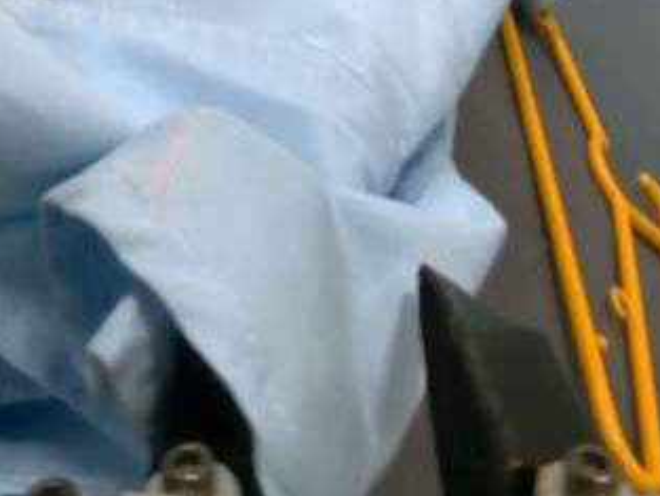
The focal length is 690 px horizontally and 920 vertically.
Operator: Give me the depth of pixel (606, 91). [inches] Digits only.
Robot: 25.9
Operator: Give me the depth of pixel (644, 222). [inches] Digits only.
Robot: 21.3
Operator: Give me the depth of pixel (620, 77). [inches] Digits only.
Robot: 25.6
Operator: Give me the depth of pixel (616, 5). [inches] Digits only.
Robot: 25.1
